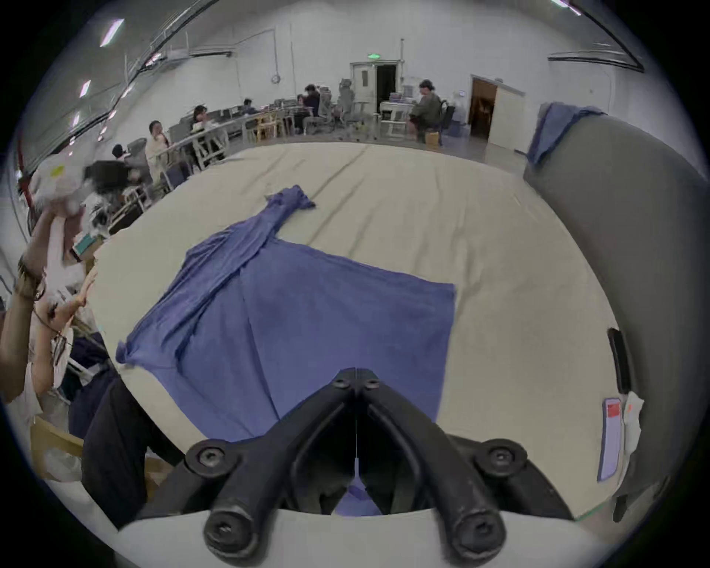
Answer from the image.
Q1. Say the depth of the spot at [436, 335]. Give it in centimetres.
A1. Roughly 28.5 centimeters from the viewpoint.

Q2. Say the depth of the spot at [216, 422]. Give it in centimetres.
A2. Roughly 19.8 centimeters from the viewpoint.

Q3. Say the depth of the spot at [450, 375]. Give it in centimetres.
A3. Roughly 24.6 centimeters from the viewpoint.

